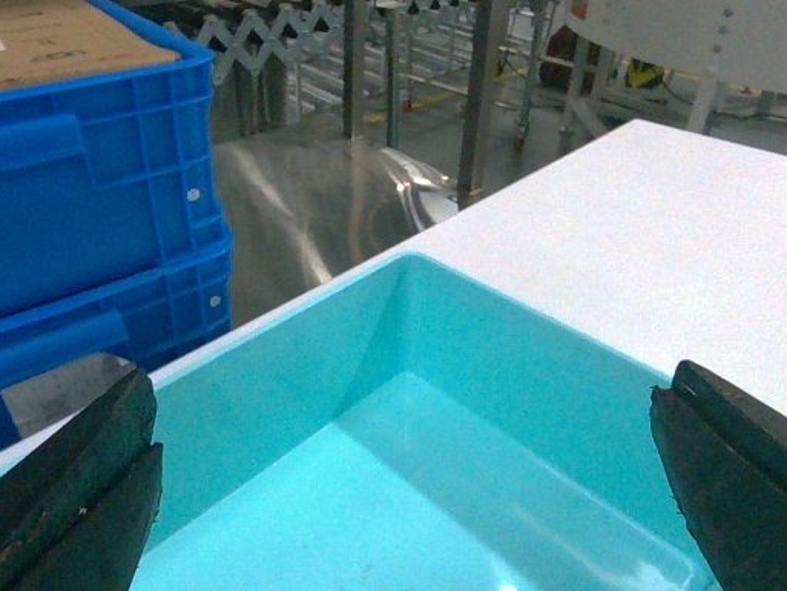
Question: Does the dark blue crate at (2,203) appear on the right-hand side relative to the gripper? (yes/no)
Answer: No.

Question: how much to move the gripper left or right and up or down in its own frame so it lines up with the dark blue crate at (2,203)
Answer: 0.241 m left, 0.117 m down.

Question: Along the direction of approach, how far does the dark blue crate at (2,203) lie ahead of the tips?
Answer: 0.289 m forward.

